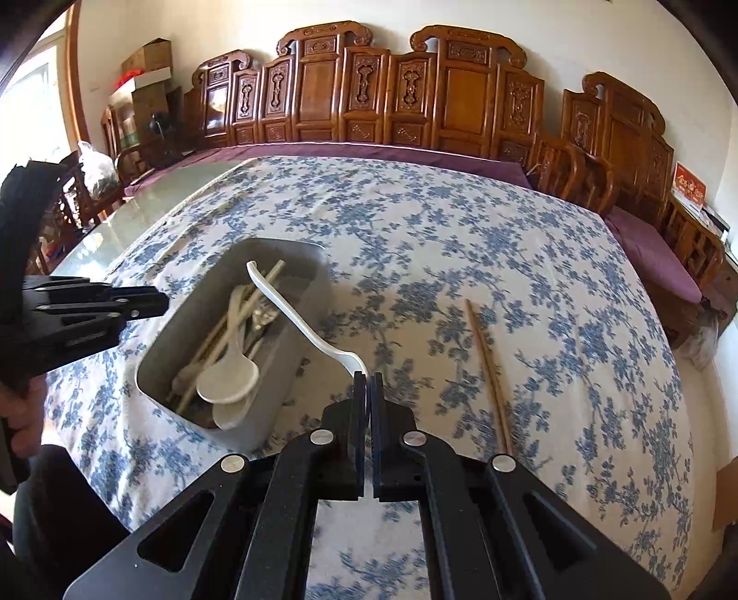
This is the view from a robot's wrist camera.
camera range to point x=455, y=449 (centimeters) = 19.8
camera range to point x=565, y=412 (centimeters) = 20.9
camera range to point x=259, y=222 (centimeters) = 42.4
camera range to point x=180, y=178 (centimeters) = 67.5
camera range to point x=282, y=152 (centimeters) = 110.0
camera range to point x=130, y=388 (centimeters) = 22.0
